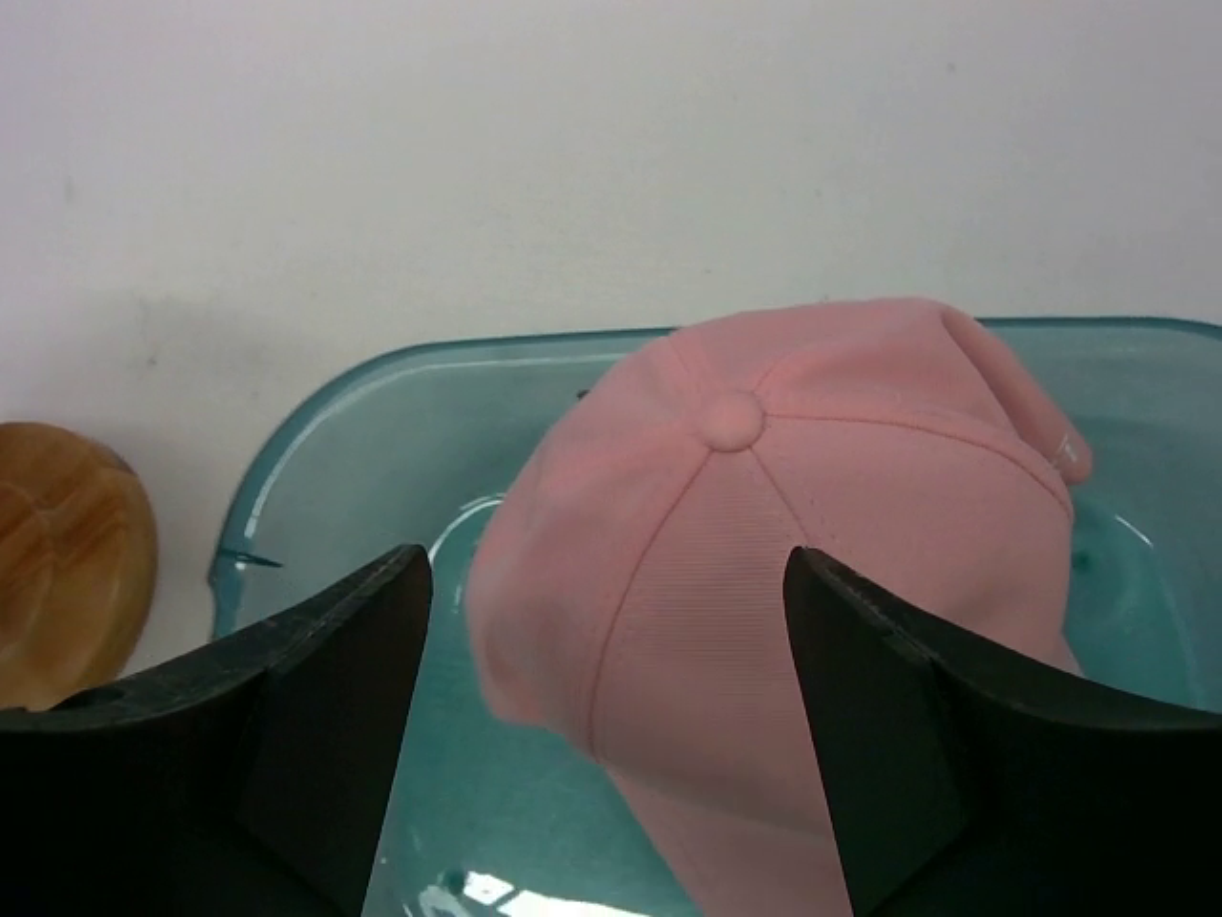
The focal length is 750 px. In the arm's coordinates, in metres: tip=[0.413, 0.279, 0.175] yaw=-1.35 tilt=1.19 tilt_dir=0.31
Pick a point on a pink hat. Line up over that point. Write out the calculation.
Pink hat: pixel (875, 434)
Spot straight below the gripper: (617, 570)
Gap right in the image ≈ 0.060 m
Gap up in the image ≈ 0.029 m
Image right, in the arm's axes = (cos(yaw), sin(yaw)) = (cos(-1.35), sin(-1.35)) = (0.219, -0.976)
Image up, in the arm's axes = (-sin(yaw), cos(yaw)) = (0.976, 0.219)
Move = gap right · image right + gap up · image up = 0.060 · (0.219, -0.976) + 0.029 · (0.976, 0.219) = (0.041, -0.052) m
Target = tip + move = (0.413, 0.279) + (0.041, -0.052) = (0.454, 0.227) m
Length of the move = √(0.041² + (-0.052)²) = 0.066 m
Lined up before the move (within 0.02 m)? 0.066 ≥ 0.02, so no
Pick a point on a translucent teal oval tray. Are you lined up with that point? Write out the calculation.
Translucent teal oval tray: pixel (506, 826)
Spot straight below the gripper: (617, 570)
Gap right in the image ≈ -0.072 m
Gap up in the image ≈ -0.076 m
Image right, in the arm's axes = (cos(yaw), sin(yaw)) = (cos(-1.35), sin(-1.35)) = (0.219, -0.976)
Image up, in the arm's axes = (-sin(yaw), cos(yaw)) = (0.976, 0.219)
Move = gap right · image right + gap up · image up = -0.072 · (0.219, -0.976) + (-0.076) · (0.976, 0.219) = (-0.090, 0.054) m
Target = tip + move = (0.413, 0.279) + (-0.090, 0.054) = (0.323, 0.333) m
Length of the move = √((-0.090)² + 0.054²) = 0.105 m
Lined up (within 0.02 m)? 0.105 ≥ 0.02, so no
